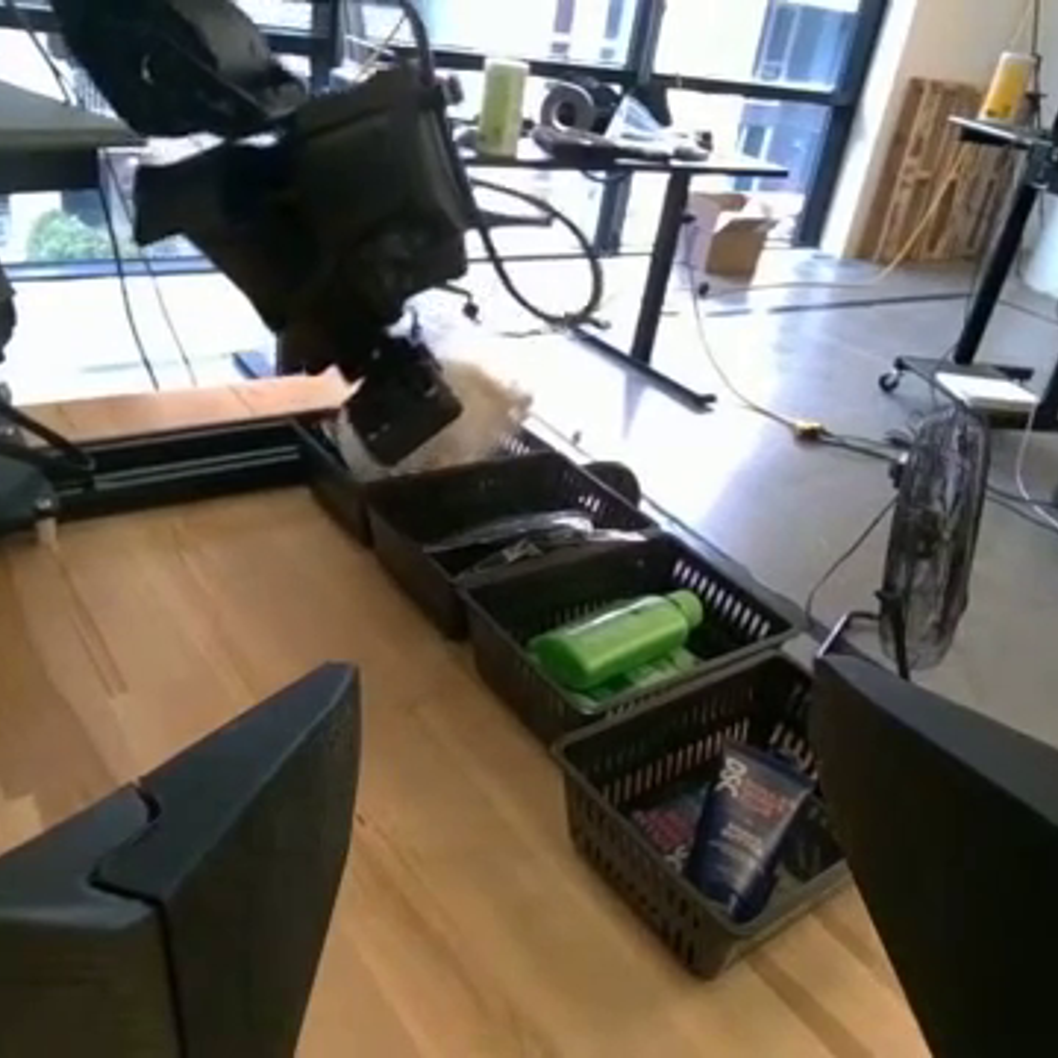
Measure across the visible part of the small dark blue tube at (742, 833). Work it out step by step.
Real size ≈ 3.4 cm
Opposite edges: (705, 819), (781, 849)
Size in the image = sqrt((781 - 705)^2 + (849 - 819)^2) = 82 px
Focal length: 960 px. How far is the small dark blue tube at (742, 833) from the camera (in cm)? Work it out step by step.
Distance from the camera = focal length * real size / size in the image = 960 * 3.4 / 82 = 39.8 cm
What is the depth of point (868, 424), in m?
3.262
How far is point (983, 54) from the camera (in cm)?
505.7
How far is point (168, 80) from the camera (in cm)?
39.9
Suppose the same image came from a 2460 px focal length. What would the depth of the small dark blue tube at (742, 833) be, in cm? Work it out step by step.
Distance from the camera = focal length * real size / size in the image = 2460 * 3.4 / 82 = 102.0 cm
